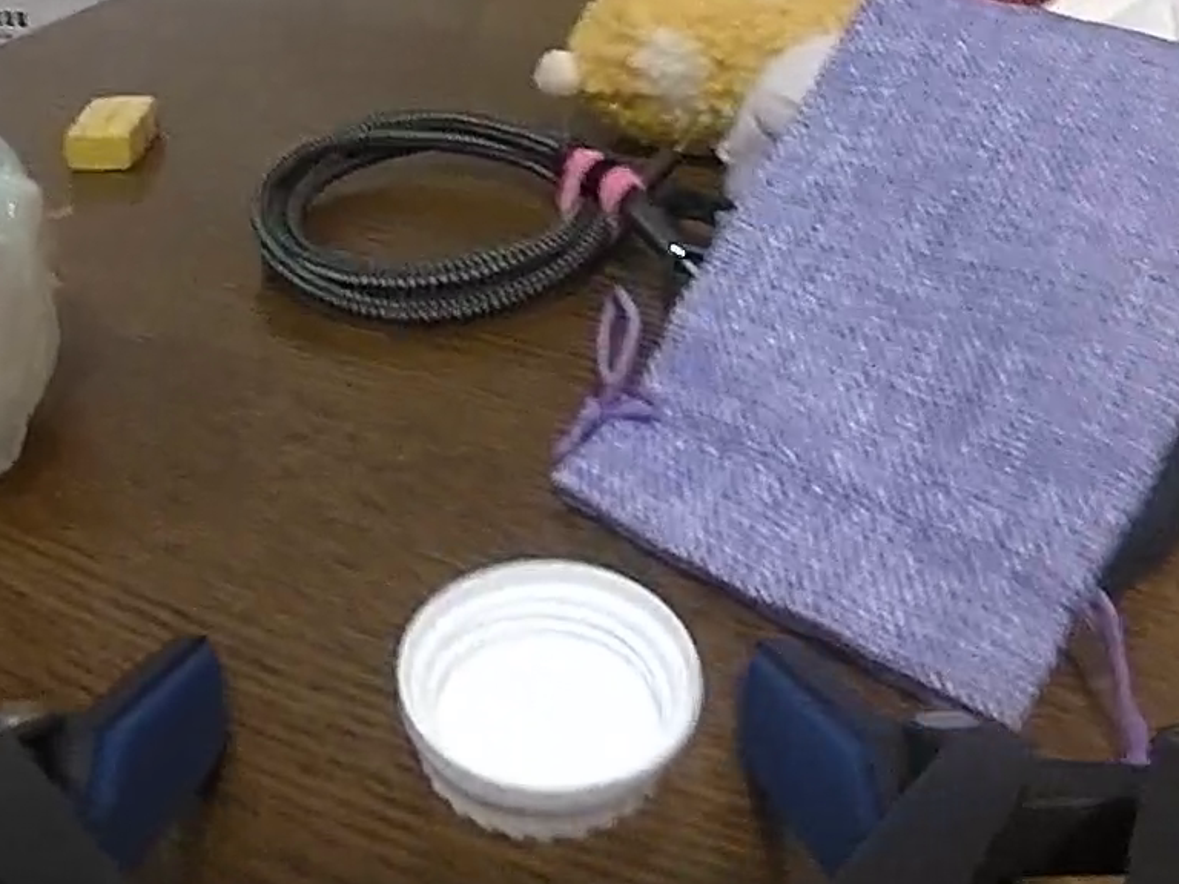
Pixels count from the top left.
Input: If the purple cloth pouch located at x=904, y=418 were laid flat and centered on top of the white bottle cap located at x=545, y=680, would it overhang the edges?
A. no
B. yes
Output: B
Input: If a slot were just wide enough for the purple cloth pouch located at x=904, y=418 to pass through, could the white bottle cap located at x=545, y=680 pass through it too?
A. no
B. yes
Output: B
